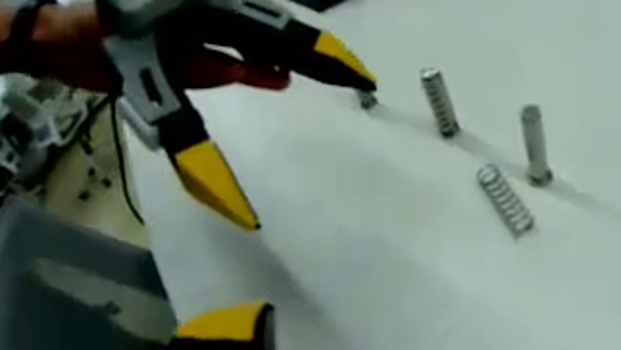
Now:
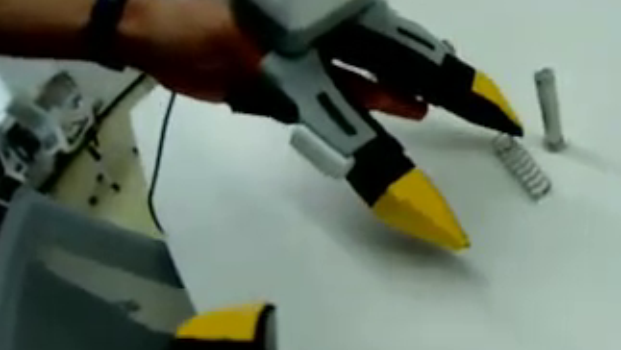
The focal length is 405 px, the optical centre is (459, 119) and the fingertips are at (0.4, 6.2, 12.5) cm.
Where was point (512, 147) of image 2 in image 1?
[497, 180]
